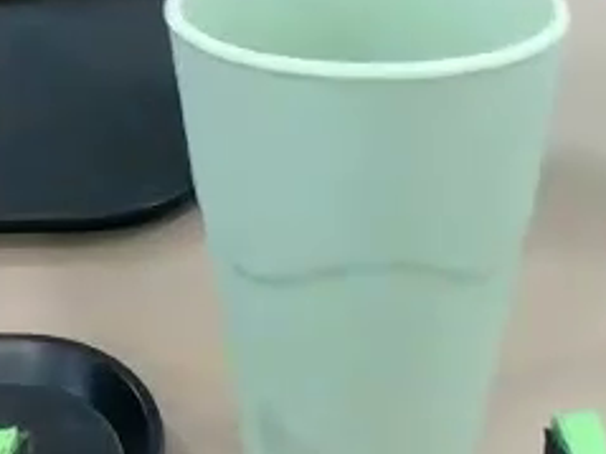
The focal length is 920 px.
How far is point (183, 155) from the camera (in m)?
0.457
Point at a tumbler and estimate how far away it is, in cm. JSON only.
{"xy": [366, 242], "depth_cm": 18.1}
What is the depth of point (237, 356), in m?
0.226
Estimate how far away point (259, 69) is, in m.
0.165
